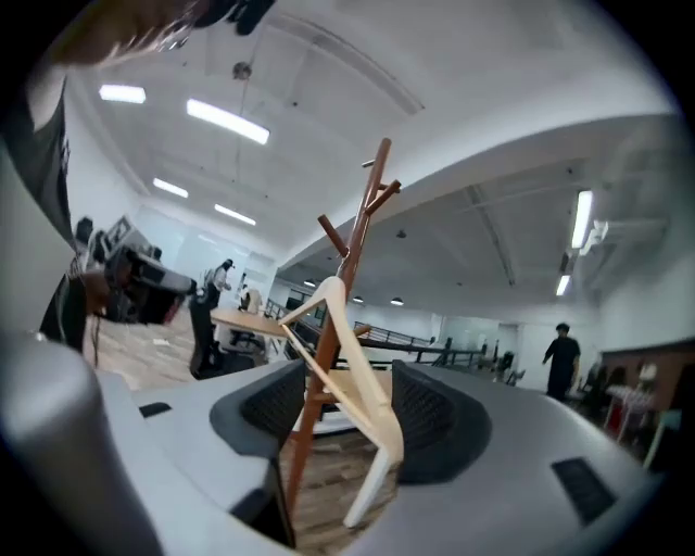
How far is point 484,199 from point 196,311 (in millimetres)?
3583

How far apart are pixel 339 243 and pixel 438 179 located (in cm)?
101.4

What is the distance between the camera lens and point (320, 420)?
1289 millimetres

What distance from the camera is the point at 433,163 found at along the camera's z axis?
0.881m

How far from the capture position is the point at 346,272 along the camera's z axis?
1.026 feet

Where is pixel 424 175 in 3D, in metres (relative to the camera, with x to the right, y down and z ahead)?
(0.504, -0.695, 0.923)

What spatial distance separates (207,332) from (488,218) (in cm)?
400.4

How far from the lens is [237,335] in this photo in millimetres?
1581

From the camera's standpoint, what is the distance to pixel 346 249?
0.316 meters

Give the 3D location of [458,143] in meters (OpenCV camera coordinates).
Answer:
(0.704, -0.866, 0.743)

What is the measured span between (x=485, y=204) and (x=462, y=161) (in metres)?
1.924

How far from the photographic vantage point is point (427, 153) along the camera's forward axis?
3.232ft

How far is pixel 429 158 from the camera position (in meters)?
0.942

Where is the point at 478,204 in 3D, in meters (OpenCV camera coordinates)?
(1.954, -1.132, 1.950)

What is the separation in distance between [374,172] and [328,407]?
1.888 metres

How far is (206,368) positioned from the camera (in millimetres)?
978

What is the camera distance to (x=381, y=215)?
1458 millimetres
